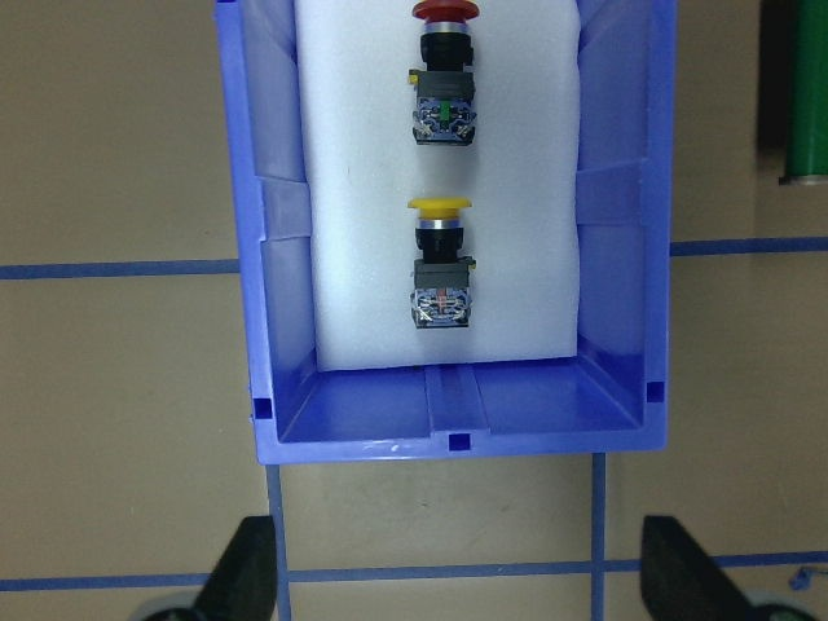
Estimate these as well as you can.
### Determine how far the end effector tips are from the red button at (x=443, y=79). (Unit: m) Number only.
0.261

### How should the TCP move, along its own three axes, to reach the yellow button at (x=440, y=264) in m? Number only. Positive means right and down and forward.
0.000, -0.064, 0.206

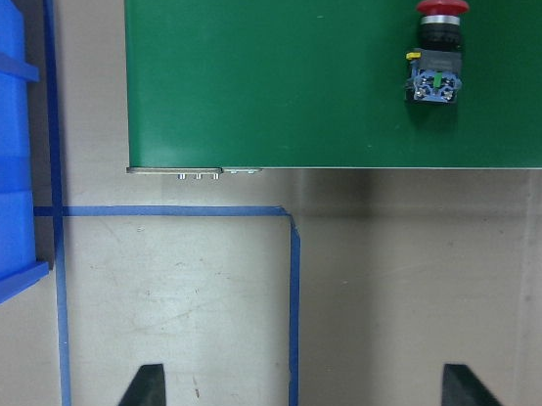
### Determine how far the end effector tips are from the red-capped button at (x=436, y=59). (Unit: m) Number only.
0.299

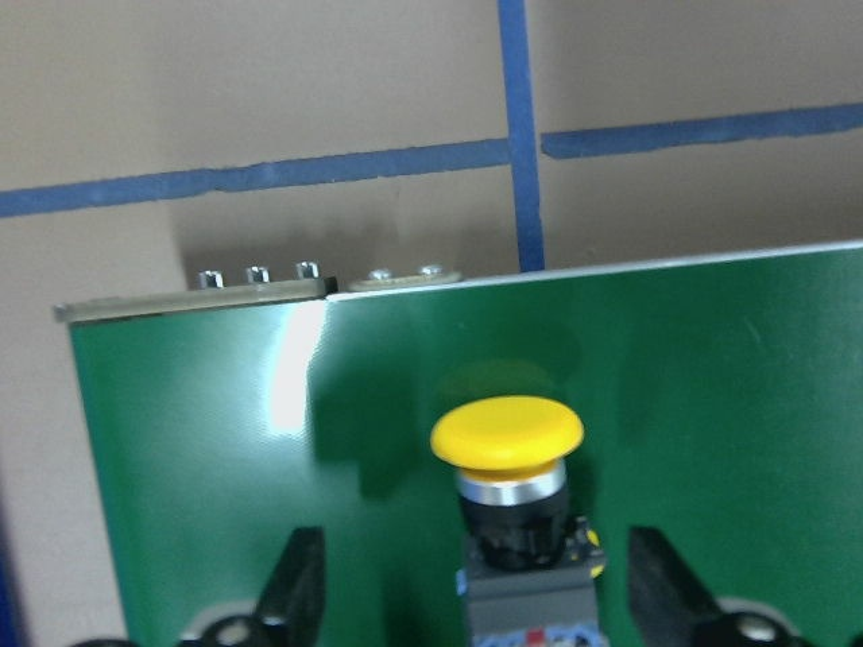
### Determine how far the end effector tips are from the yellow-capped button at (x=506, y=434). (Unit: m) Number only.
0.030

